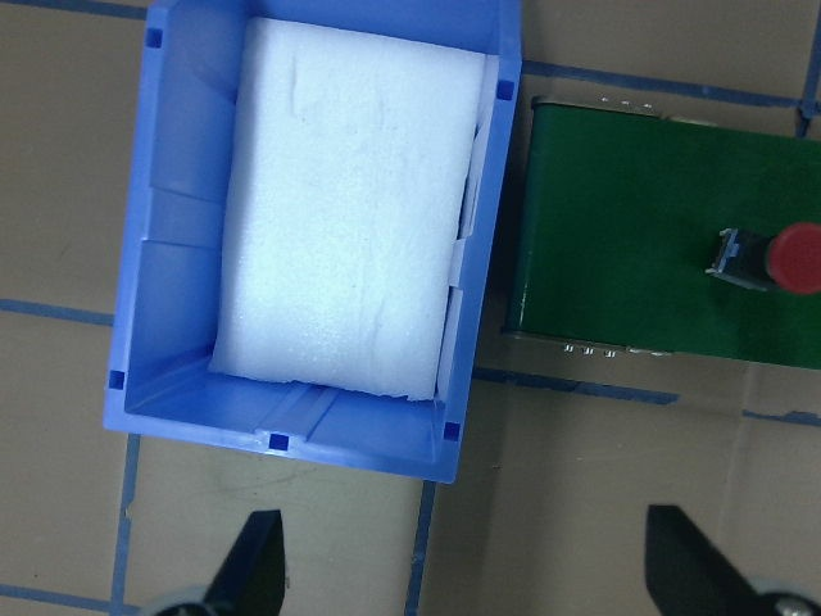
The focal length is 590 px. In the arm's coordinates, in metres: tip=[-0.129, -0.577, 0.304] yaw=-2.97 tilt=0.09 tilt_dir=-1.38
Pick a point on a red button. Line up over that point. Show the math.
Red button: at (793, 257)
Going straight down, the gripper lands at: (438, 398)
Offset right in the image ≈ 0.191 m
Offset up in the image ≈ 0.078 m
Image right, in the arm's axes = (cos(yaw), sin(yaw)) = (cos(-2.97), sin(-2.97)) = (-0.985, -0.171)
Image up, in the arm's axes = (-sin(yaw), cos(yaw)) = (0.171, -0.985)
Move = offset right × image right + offset up × image up = 0.191 × (-0.985, -0.171) + 0.078 × (0.171, -0.985) = (-0.175, -0.109) m
Goal = tip + move = (-0.129, -0.577) + (-0.175, -0.109) = (-0.304, -0.686) m
Distance to move = √((-0.175)² + (-0.109)²) = 0.206 m
Already lined up (within 0.02 m)? 0.206 ≥ 0.02, so no
